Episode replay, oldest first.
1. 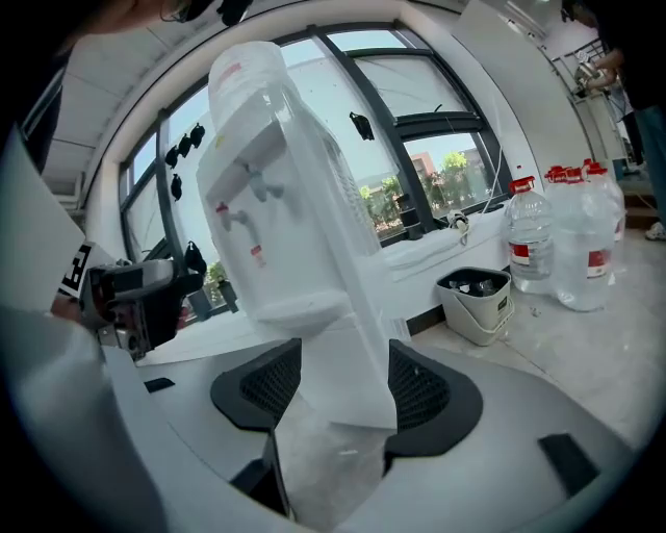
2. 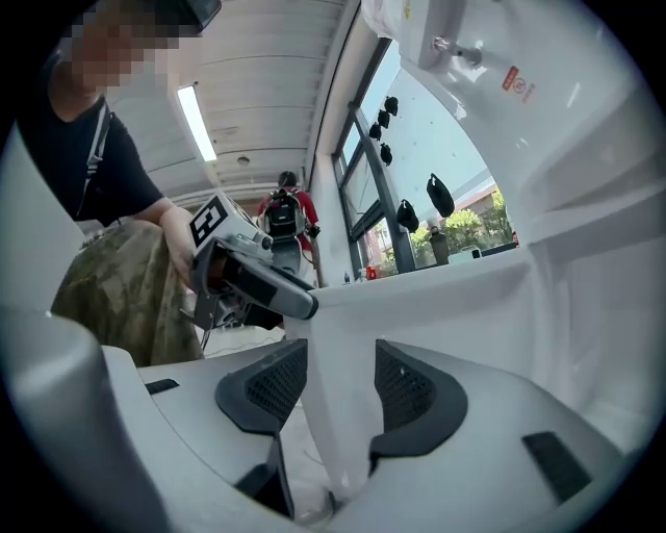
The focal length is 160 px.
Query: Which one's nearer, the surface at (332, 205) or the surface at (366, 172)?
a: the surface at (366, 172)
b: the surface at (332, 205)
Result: a
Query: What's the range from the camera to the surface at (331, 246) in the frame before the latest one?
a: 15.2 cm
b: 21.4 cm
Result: b
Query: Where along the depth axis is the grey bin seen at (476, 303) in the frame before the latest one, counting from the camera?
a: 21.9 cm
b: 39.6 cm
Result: b
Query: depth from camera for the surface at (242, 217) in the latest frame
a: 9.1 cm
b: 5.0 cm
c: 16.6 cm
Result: c
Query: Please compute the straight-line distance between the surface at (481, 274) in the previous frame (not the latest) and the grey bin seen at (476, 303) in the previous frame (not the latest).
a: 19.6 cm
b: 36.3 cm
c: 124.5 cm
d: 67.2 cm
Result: a
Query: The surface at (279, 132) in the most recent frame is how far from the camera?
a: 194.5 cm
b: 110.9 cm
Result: a
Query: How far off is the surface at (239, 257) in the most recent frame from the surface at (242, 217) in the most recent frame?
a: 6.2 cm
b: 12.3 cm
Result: a
